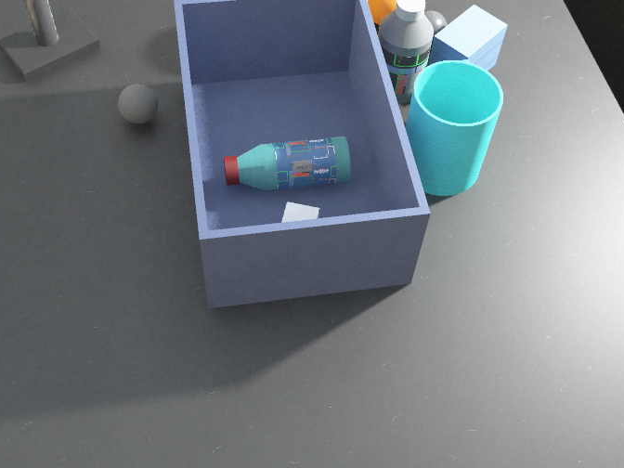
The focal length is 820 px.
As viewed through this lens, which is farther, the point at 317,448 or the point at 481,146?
the point at 481,146

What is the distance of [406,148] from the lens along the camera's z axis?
75.3cm

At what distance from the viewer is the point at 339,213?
853mm

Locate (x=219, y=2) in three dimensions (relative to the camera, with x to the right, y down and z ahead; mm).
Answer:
(-96, -240, 854)

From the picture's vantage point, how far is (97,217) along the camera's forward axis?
84.1 centimetres

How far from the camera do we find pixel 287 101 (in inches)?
36.88

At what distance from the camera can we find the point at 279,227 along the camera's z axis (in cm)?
69.8

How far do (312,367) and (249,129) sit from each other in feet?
0.957

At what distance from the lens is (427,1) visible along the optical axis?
1047mm

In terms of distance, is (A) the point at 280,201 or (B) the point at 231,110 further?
(B) the point at 231,110

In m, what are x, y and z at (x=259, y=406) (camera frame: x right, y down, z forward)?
(-0.047, 0.154, 0.735)

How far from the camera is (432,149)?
0.821 meters

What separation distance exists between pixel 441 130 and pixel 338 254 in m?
0.163

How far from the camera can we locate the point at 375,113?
84.9cm

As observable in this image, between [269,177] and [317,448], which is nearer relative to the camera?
[317,448]

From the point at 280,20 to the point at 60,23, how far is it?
0.278 m

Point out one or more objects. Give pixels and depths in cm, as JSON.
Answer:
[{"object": "block", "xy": [470, 39], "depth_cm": 92.2}, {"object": "ball", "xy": [137, 103], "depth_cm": 88.0}, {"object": "bottle", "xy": [406, 45], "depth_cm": 87.5}, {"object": "mug", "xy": [446, 142], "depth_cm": 80.5}]

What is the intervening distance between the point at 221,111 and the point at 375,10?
22.5 centimetres
